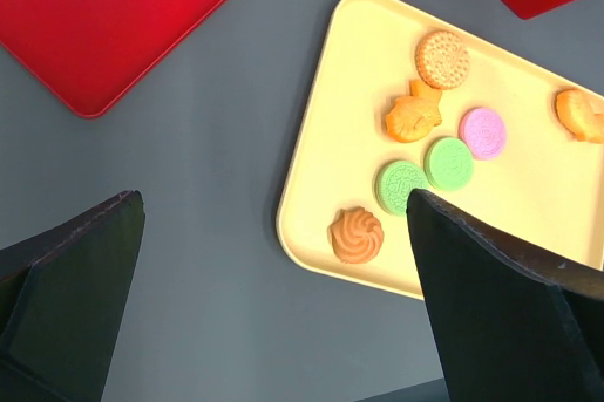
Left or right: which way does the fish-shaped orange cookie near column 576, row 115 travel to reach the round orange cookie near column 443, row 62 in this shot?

left

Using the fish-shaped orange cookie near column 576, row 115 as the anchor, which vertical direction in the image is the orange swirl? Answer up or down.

down

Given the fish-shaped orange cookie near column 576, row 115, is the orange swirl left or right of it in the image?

left

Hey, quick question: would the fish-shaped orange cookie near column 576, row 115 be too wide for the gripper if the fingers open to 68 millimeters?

no

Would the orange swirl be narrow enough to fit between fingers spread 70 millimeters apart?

yes

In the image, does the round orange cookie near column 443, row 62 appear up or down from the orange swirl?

up

